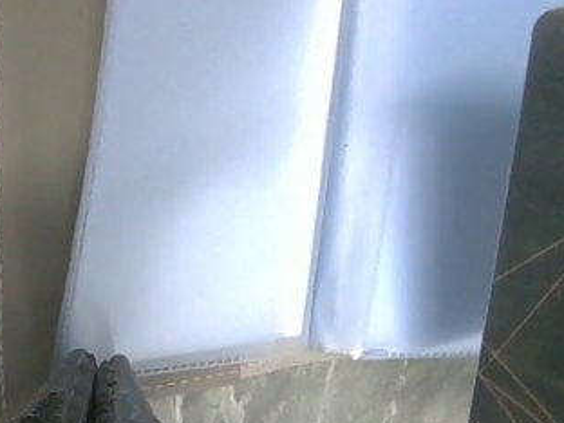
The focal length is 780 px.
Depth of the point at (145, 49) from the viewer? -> Roughly 143 mm.
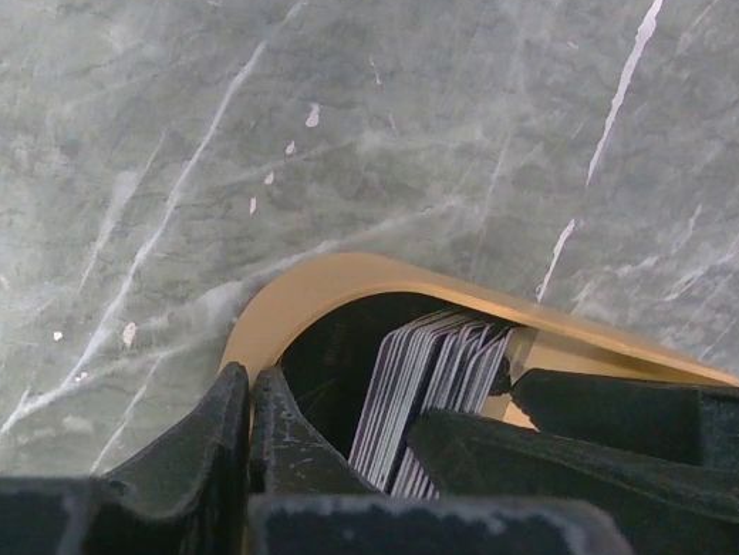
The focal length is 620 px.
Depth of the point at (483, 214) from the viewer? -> Roughly 210 mm.
